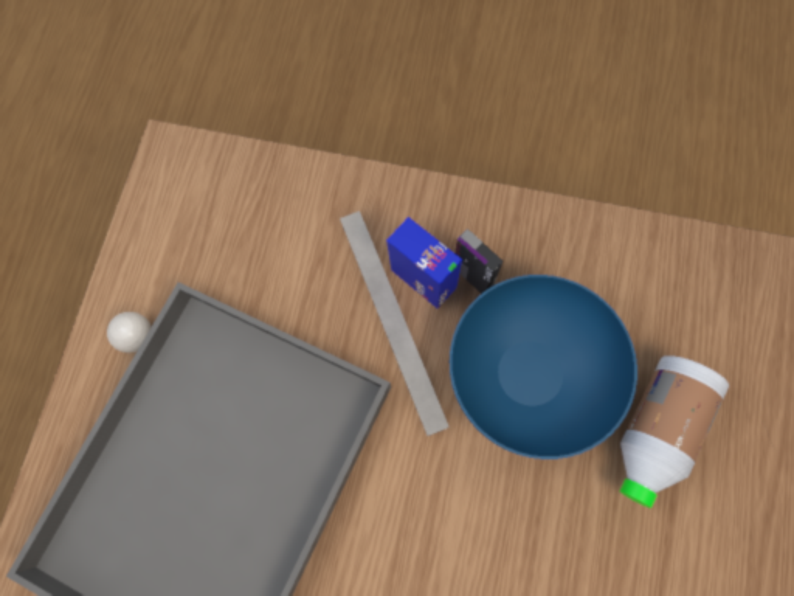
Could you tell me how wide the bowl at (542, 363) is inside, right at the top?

17 cm

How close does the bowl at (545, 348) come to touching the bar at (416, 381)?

3 cm

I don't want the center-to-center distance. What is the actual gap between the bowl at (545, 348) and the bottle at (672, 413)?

2 cm

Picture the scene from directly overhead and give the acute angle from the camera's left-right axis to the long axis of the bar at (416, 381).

68 degrees

